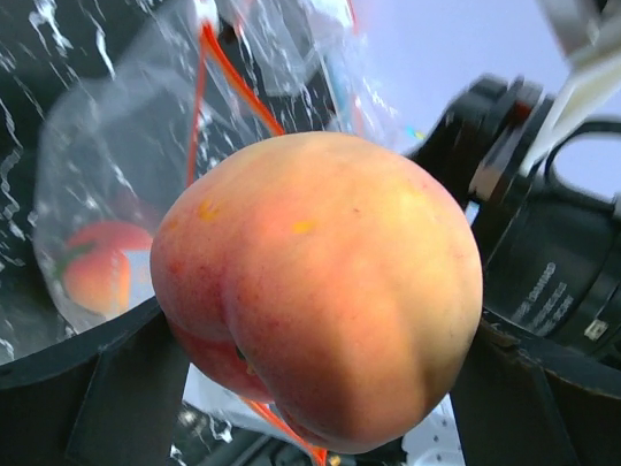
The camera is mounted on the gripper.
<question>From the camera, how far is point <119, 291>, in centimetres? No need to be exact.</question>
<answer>The camera is 34 cm from point <119, 291>.</answer>
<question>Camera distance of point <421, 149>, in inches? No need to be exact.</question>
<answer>That's 6 in.</answer>
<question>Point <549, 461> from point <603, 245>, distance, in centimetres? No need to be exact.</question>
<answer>9 cm</answer>
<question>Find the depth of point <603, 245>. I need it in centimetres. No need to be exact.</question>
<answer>Close to 14 cm.</answer>
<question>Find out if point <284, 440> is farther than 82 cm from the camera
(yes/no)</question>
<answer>no</answer>
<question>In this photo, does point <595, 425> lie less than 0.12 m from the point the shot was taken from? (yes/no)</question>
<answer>yes</answer>
